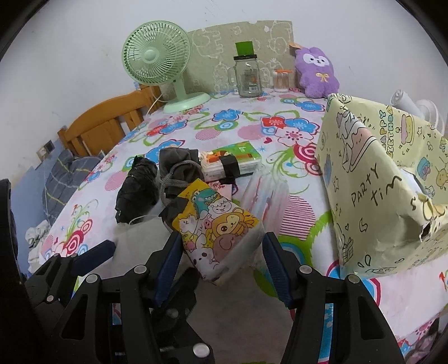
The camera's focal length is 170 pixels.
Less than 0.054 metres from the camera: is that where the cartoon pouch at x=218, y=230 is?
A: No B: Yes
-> A
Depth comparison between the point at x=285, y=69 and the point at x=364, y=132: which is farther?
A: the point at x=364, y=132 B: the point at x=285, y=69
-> B
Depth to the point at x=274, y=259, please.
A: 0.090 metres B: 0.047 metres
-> A
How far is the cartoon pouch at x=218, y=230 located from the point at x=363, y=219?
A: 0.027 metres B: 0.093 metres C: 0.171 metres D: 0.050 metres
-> B
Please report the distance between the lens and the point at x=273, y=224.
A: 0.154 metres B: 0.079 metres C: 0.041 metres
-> A
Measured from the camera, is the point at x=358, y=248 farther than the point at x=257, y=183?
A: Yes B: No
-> B
